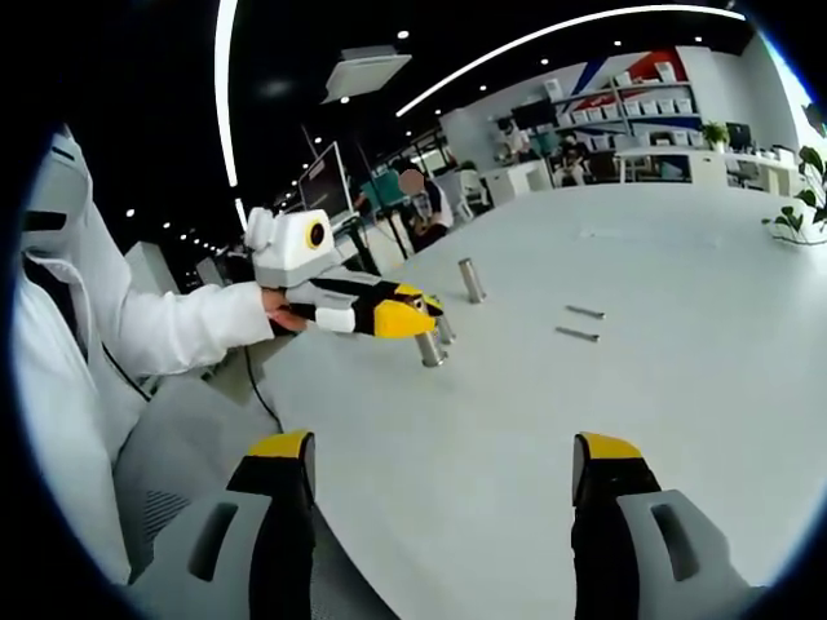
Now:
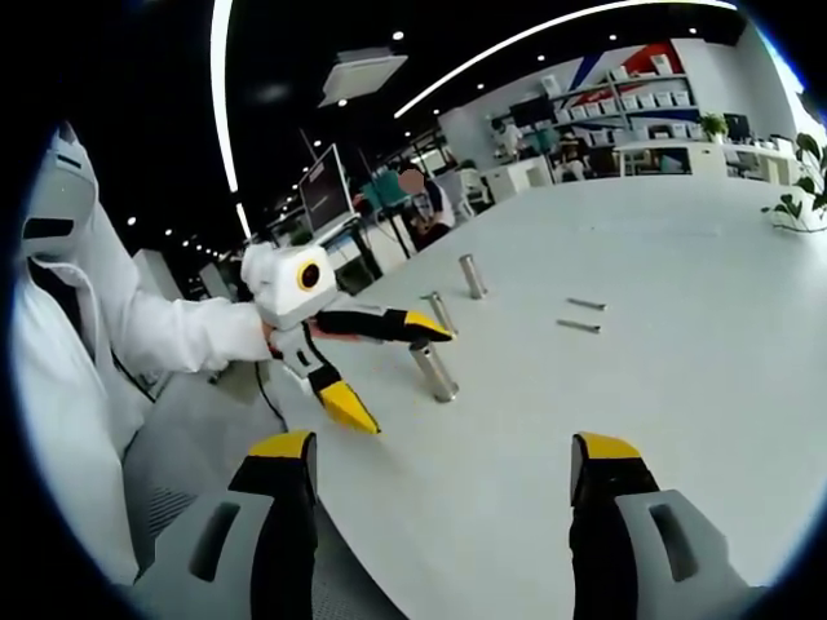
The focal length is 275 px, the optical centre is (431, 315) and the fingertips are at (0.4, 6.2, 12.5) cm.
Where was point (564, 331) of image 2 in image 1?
[562, 338]
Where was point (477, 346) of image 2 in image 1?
[476, 350]
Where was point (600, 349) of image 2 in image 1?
[597, 356]
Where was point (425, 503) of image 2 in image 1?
[417, 503]
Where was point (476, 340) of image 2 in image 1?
[475, 343]
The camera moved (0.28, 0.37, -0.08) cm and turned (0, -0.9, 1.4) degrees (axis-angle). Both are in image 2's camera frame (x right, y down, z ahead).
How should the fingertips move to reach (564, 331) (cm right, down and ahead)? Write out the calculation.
Same point in image 1: (562, 338)
Lens distortion: small
Corrected for the turn = (562, 338) rotated by (0, 0.9, -1.4) degrees = (568, 335)
Parallax in x = 568 - 564 = 4 px, too small to triangulate
Depth ≈ 26.2 cm
Right of the camera ≈ 13.8 cm
Down from the camera ≈ 1.6 cm
Offset = (right, down, depth) - fingertips = (13.8, 1.6, 26.2) - (0.4, 6.2, 12.5) = (13.4, -4.6, 13.7) cm
Between the fingers? no
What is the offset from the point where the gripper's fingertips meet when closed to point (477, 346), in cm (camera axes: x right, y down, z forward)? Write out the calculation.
Same point in image 1: (476, 350)
Lens distortion: small
Corrected for the turn = (476, 350) rotated by (0, 0.9, -1.4) degrees = (481, 349)
Parallax in x = 481 - 477 = 4 px, too small to triangulate
Depth ≈ 30.6 cm
Right of the camera = (x - centre x) * depth / focal length = (477 - 431) * 30.6 / 275 = 5.1 cm
Down from the camera = (y - centre y) * depth / focal length = (346 - 315) * 30.6 / 275 = 3.4 cm
Offset = (right, down, depth) - fingertips = (5.1, 3.4, 30.6) - (0.4, 6.2, 12.5) = (4.7, -2.8, 18.1) cm
Between the fingers? no
